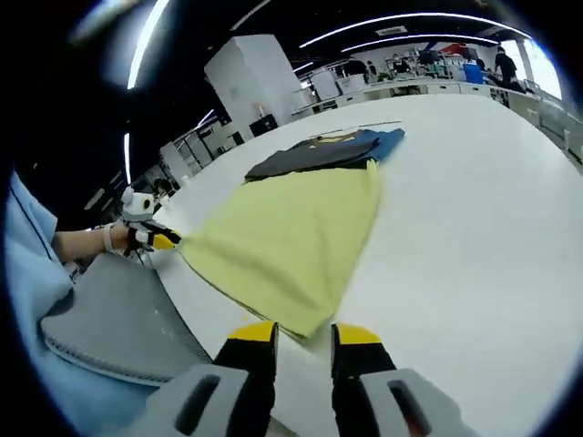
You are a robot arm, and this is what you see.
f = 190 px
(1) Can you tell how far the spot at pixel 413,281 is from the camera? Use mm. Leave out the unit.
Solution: 114
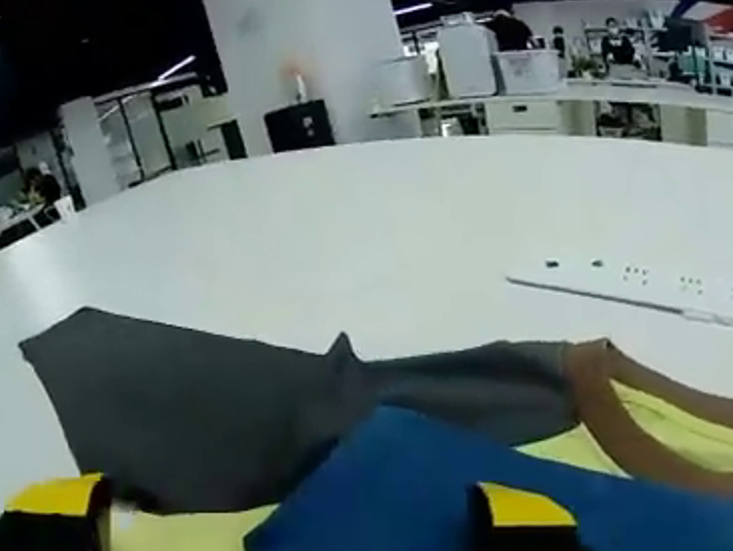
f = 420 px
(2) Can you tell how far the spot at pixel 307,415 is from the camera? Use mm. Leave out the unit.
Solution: 182
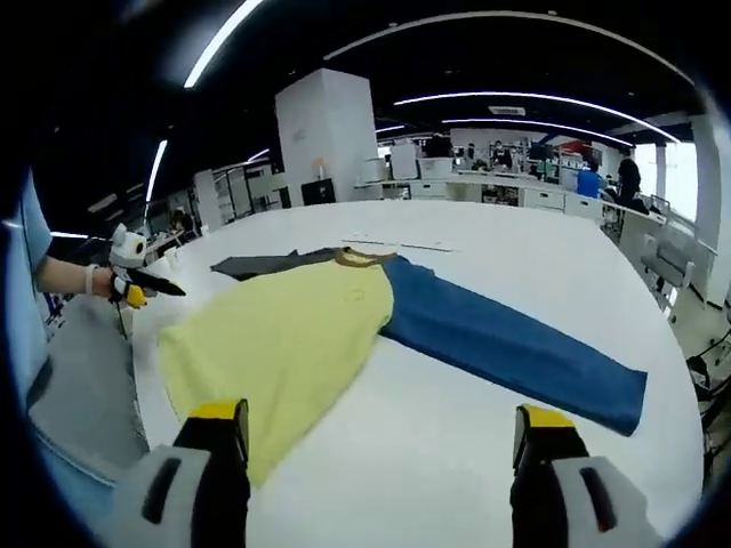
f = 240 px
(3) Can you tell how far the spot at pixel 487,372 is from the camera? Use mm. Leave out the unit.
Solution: 198
